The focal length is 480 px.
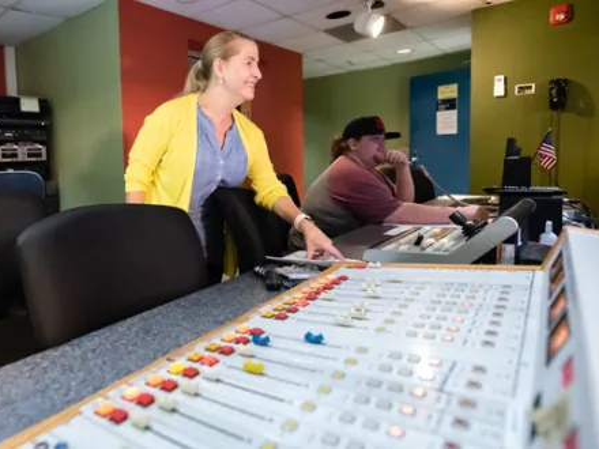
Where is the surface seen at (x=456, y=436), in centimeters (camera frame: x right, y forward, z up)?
(12, 39, -17)

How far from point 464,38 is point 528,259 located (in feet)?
17.1

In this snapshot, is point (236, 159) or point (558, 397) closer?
point (558, 397)

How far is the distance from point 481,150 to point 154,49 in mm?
3122

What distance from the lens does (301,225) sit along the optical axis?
1.36 meters

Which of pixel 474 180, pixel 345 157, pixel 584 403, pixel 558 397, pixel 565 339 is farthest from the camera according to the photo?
pixel 474 180

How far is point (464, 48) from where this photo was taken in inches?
246

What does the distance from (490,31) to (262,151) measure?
3653 millimetres

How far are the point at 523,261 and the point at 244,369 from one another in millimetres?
899

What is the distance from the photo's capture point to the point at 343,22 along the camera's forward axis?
4719 mm

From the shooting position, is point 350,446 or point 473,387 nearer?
point 350,446

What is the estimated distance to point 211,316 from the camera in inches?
32.1

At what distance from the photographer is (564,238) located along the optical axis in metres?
0.80

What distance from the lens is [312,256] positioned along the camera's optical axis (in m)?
1.21

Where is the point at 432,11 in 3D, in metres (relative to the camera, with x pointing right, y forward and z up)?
(1.21, 4.58, 1.97)

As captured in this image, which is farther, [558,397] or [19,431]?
[19,431]

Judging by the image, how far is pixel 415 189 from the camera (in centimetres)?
359

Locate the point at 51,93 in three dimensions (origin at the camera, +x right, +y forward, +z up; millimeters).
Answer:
(-2414, 4439, 1278)

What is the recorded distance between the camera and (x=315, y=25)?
472 cm

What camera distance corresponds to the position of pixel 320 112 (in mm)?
7870

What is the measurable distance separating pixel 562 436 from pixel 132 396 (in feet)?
1.19

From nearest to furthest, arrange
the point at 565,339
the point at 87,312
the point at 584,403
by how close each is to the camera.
the point at 584,403 < the point at 565,339 < the point at 87,312

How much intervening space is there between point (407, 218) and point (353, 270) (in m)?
1.19
